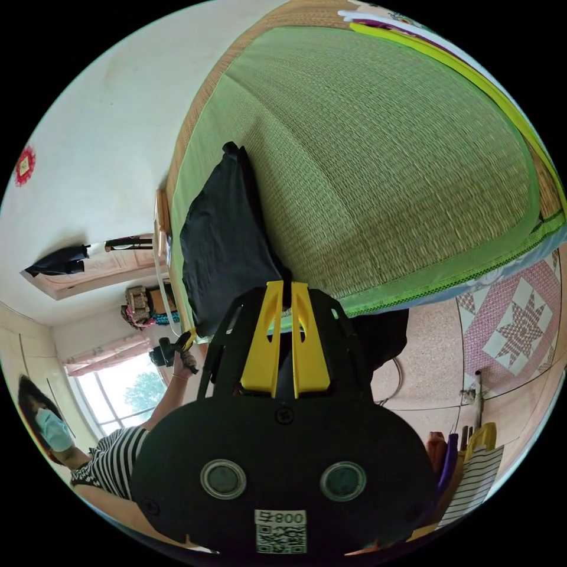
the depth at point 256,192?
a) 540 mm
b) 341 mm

b

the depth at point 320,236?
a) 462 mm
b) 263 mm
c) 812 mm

b

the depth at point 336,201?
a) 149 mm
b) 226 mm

b

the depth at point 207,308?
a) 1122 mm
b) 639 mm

b

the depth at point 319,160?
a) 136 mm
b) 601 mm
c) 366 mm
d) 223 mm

d

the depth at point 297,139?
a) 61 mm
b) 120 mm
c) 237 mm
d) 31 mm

c

